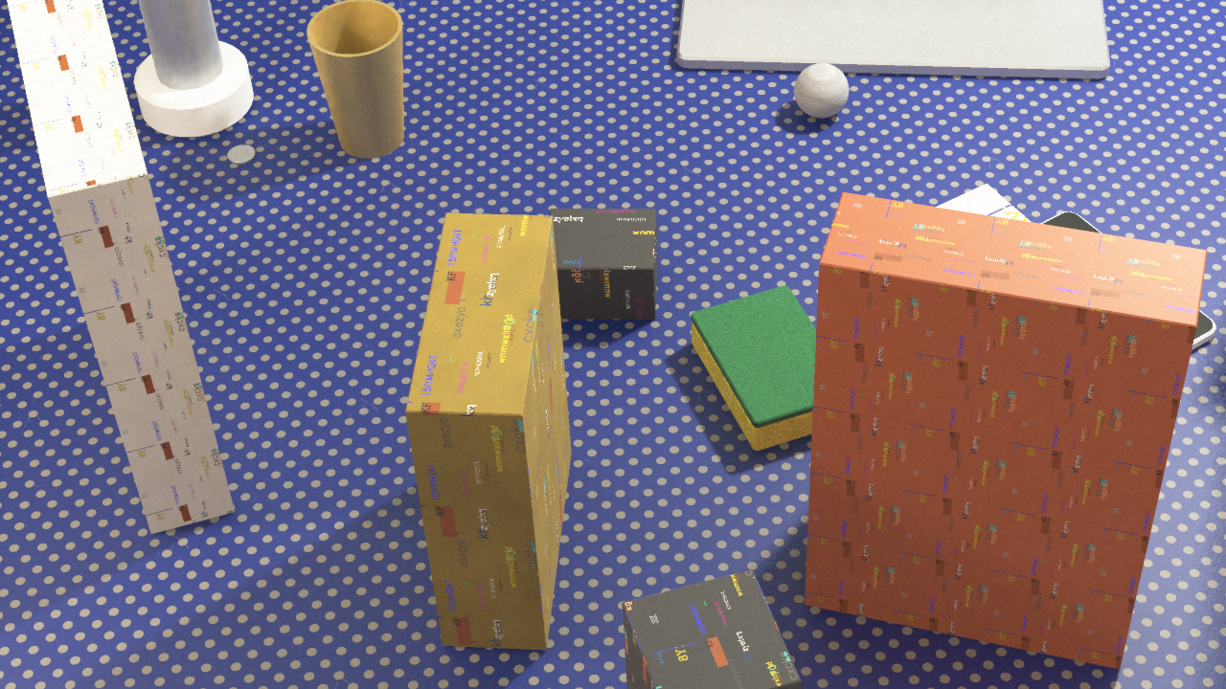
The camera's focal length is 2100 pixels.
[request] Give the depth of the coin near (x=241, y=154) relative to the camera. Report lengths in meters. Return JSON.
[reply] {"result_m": 1.59}
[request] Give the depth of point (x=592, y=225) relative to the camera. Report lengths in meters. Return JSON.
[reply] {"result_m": 1.45}
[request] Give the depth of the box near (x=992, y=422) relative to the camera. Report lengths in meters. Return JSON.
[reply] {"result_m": 1.11}
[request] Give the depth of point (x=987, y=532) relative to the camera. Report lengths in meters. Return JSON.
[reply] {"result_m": 1.18}
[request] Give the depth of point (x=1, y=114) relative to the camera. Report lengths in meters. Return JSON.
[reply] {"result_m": 1.64}
